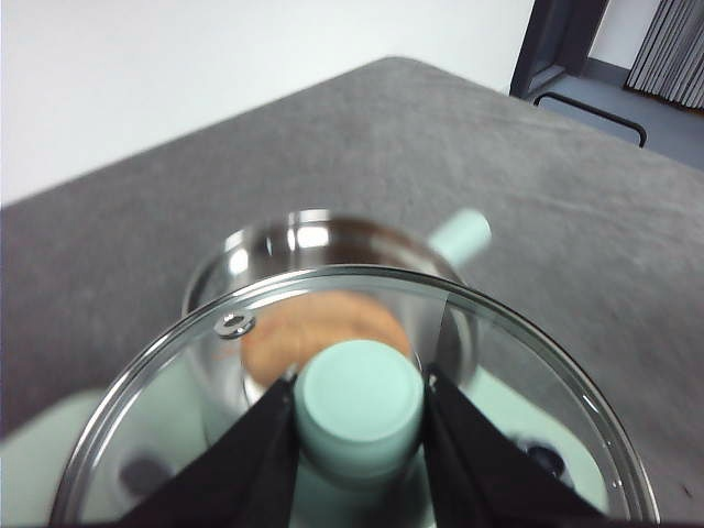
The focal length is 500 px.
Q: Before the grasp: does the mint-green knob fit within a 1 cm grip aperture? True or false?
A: False
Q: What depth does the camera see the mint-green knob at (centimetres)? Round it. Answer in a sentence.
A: The mint-green knob sits about 11 cm away.
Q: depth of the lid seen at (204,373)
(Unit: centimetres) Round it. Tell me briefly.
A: 17 cm.
